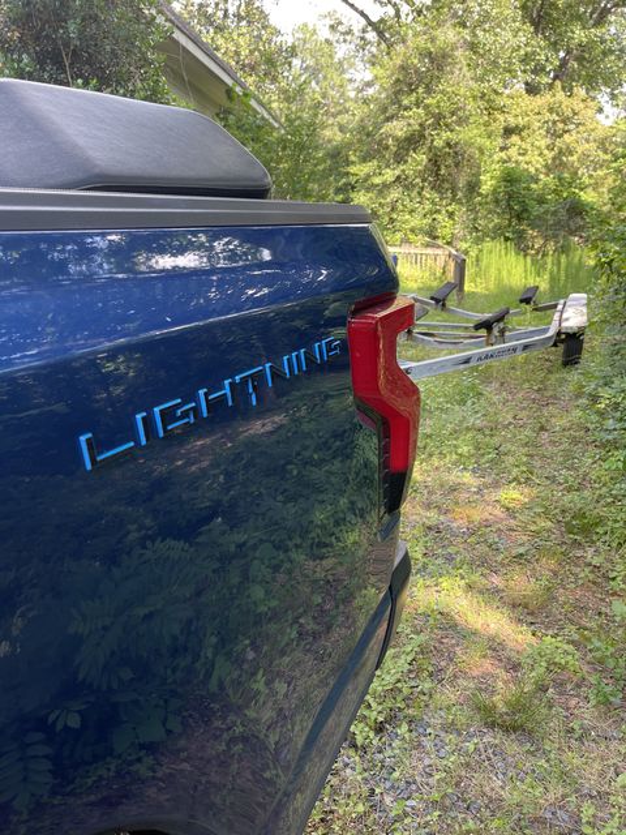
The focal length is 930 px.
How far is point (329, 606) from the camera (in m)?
1.797
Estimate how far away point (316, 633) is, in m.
1.771
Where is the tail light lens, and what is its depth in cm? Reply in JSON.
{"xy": [385, 390], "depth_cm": 183.9}
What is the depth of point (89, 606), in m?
1.501
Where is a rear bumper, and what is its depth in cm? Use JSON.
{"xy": [397, 595], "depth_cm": 202.2}
